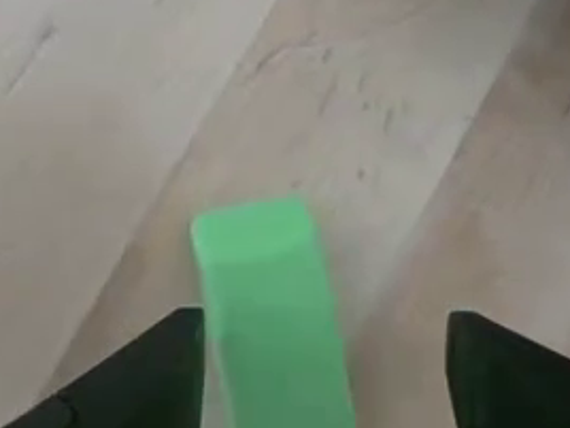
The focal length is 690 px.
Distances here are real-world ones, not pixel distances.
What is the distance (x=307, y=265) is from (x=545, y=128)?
0.204 feet

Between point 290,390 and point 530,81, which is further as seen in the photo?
point 530,81

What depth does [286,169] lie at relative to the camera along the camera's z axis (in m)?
0.131

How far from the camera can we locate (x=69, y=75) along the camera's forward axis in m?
0.119

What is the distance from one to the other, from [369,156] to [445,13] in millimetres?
33

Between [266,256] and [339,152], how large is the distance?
2.6 centimetres

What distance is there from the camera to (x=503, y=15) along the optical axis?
0.143m

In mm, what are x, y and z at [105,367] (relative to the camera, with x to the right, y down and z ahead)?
(-22, 19, 83)

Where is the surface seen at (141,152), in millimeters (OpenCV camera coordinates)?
(-26, -11, 123)

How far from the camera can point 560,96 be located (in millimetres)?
148

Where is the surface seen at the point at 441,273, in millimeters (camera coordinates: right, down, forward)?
(31, 12, 141)

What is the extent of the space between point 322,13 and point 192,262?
0.053 meters

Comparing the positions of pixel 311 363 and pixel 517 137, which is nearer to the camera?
pixel 311 363

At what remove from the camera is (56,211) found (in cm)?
11.9

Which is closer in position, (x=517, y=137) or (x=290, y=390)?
(x=290, y=390)

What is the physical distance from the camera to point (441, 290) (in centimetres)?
14.1

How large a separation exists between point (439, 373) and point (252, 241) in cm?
5.0

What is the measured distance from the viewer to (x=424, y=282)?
5.50 inches

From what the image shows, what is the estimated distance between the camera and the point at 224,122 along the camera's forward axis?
12.7 cm

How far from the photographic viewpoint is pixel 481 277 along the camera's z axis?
143 mm
